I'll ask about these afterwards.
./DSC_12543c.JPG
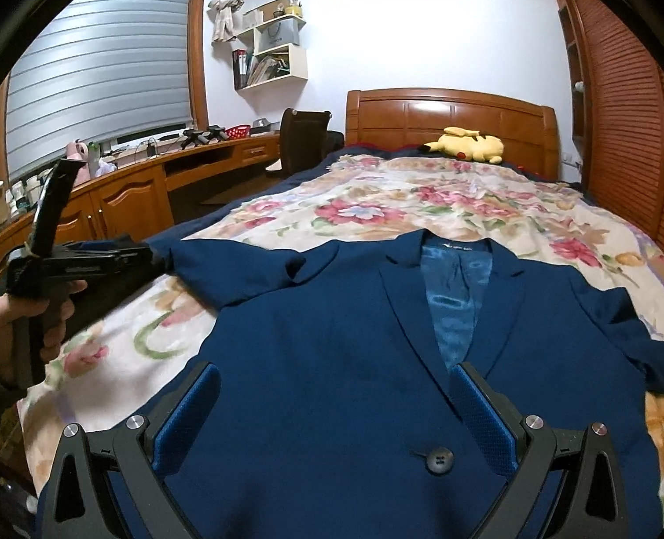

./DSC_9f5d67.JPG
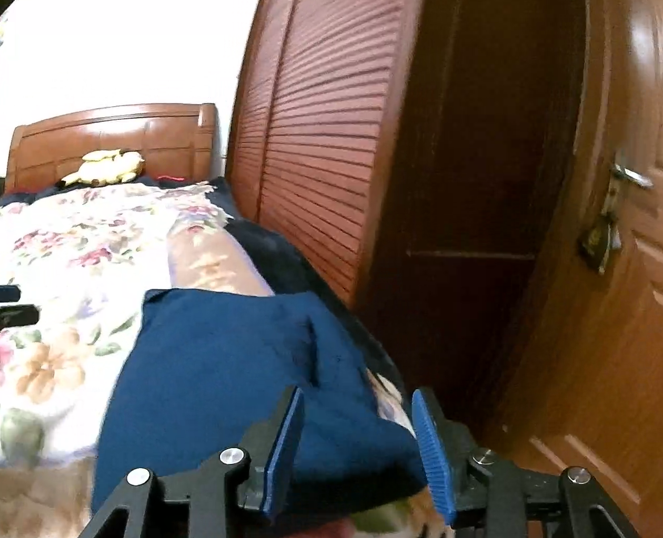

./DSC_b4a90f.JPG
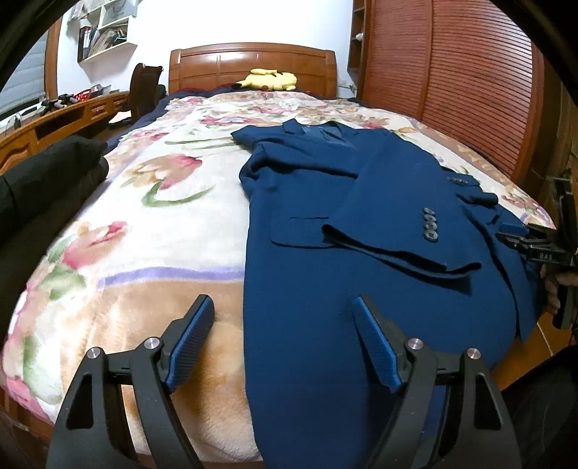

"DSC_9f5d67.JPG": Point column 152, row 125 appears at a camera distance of 62.0 inches.
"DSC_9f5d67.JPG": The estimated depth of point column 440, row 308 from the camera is 23.4 inches.
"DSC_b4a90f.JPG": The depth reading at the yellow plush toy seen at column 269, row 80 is 51.8 inches.
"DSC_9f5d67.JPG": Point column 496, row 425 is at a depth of 32.2 inches.
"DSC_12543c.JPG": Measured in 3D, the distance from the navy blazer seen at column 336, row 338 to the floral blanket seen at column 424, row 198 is 25.0 inches.
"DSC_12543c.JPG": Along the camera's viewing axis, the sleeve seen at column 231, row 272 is 13.8 inches out.
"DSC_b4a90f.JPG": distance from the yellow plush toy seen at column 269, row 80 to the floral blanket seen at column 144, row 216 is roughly 63.1 inches
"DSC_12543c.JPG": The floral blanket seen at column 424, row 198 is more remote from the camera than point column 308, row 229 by 7.7 inches.
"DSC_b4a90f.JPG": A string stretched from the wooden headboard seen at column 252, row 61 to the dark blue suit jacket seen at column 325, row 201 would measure 71.9 inches.
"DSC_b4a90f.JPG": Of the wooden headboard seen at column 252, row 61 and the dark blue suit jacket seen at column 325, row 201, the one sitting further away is the wooden headboard.
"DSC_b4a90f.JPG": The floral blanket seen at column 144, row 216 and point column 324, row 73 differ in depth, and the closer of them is the floral blanket seen at column 144, row 216.
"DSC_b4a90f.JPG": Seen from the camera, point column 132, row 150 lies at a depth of 16.0 inches.
